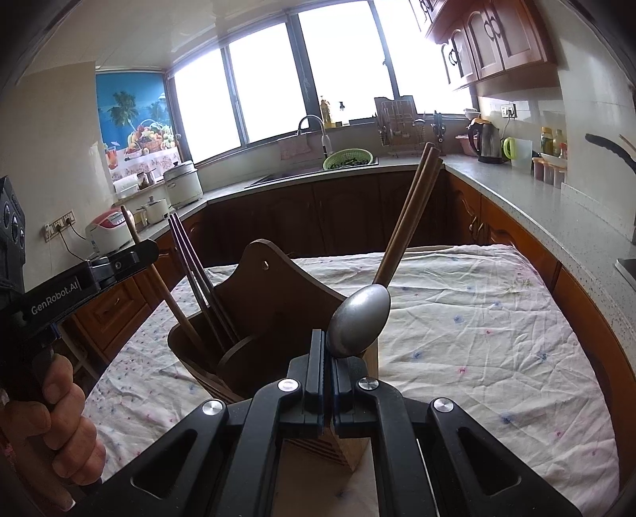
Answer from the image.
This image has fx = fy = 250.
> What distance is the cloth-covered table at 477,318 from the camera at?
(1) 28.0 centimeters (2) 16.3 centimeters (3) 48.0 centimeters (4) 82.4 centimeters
1
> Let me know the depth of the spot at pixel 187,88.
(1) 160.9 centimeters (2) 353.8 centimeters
1
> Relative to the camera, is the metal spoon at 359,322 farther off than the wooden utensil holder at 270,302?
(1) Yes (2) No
2
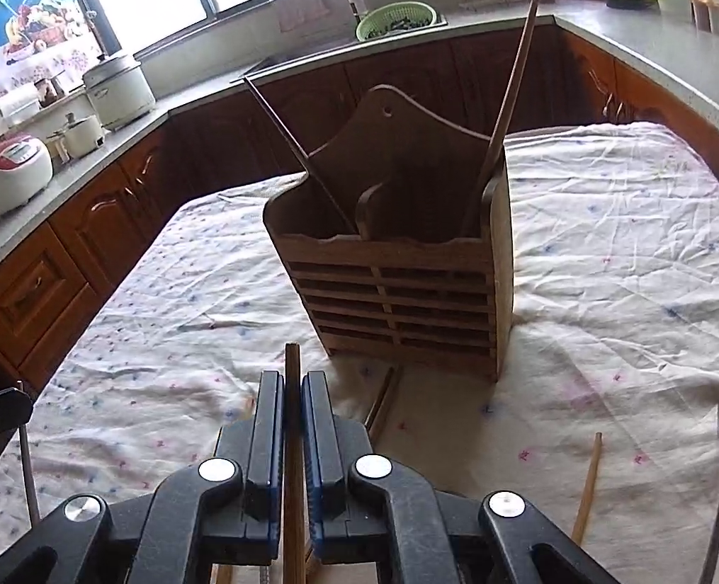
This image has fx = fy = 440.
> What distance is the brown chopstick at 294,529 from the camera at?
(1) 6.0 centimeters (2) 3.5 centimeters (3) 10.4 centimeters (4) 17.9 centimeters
3
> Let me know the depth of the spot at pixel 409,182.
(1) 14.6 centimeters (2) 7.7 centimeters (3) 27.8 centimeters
3
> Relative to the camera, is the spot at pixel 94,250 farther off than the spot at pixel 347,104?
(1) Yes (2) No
2
